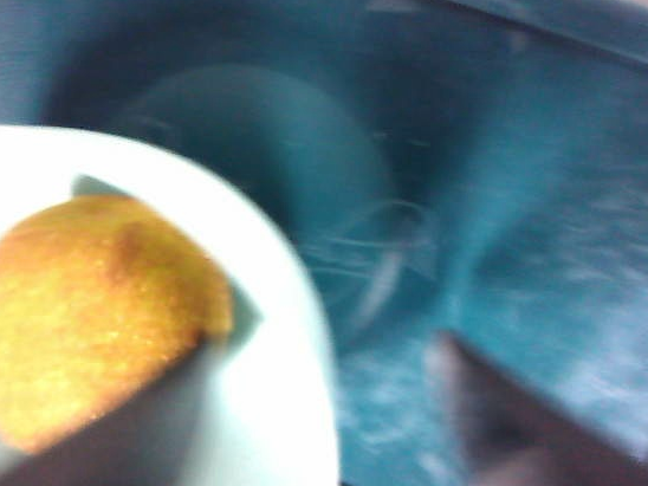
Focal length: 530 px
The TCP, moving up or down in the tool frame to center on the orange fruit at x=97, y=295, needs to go 0.8 inches up.
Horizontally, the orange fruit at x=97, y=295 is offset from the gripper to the left.
